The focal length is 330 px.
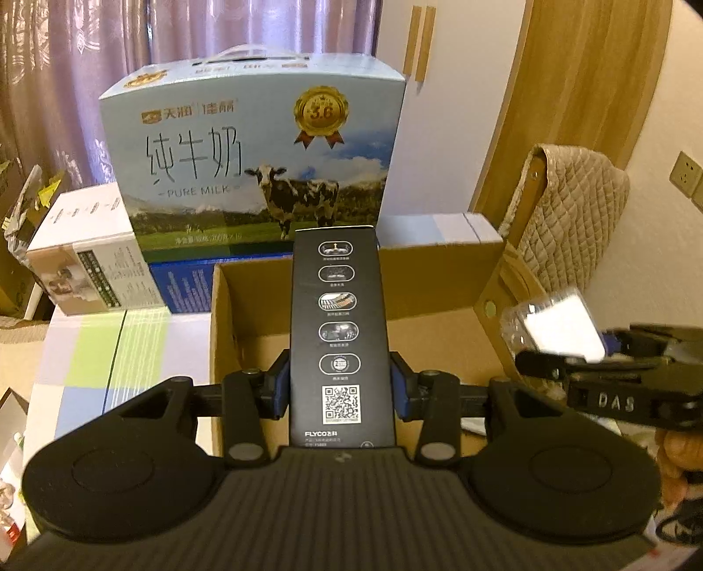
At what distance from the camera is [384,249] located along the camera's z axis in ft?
1.069

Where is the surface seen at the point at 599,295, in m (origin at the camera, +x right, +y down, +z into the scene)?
(0.779, 0.054, 0.768)

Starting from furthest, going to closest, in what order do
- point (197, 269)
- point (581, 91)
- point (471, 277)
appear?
point (581, 91)
point (471, 277)
point (197, 269)

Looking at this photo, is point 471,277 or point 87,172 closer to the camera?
point 471,277

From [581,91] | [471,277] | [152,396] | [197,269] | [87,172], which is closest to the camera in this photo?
[152,396]

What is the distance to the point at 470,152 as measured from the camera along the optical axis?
0.602 m

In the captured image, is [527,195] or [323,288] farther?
[527,195]

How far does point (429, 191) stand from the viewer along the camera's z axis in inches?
31.51

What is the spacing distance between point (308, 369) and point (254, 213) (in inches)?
8.97

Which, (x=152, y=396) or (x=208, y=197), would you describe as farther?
(x=208, y=197)

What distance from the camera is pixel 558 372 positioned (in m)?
0.158

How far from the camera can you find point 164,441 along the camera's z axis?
57mm

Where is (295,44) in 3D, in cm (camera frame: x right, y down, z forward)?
(-17.2, -85.3, 96.9)

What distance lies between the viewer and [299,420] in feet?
0.388

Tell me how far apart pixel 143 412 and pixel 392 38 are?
3.745 ft

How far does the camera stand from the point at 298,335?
0.444ft

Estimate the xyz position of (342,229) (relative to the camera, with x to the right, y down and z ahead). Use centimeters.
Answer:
(0.0, -2.5, 16.6)

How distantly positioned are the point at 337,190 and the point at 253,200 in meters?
0.083

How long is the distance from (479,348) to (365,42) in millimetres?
1126

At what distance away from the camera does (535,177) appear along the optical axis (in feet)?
1.768

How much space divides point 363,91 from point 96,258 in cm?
34.6

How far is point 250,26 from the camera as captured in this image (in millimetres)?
904

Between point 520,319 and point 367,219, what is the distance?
197 mm
